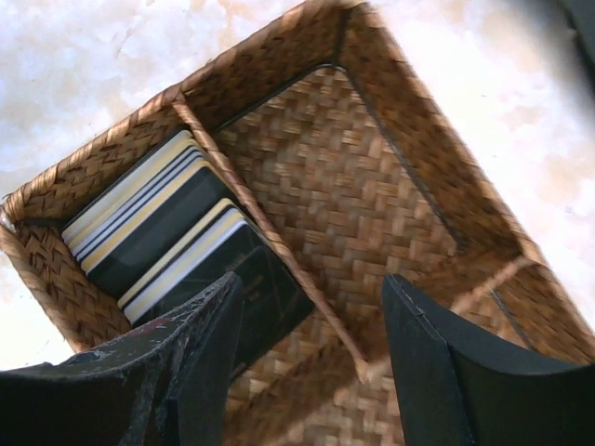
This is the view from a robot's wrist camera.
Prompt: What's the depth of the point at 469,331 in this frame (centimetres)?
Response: 8.8 cm.

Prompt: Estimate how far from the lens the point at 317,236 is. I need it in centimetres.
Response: 25.2 cm.

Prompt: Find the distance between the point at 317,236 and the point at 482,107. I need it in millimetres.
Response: 140 mm.

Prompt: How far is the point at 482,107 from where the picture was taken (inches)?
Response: 10.2 in.

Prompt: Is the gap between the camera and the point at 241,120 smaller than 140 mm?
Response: No.

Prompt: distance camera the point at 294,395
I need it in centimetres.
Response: 20.9 cm.

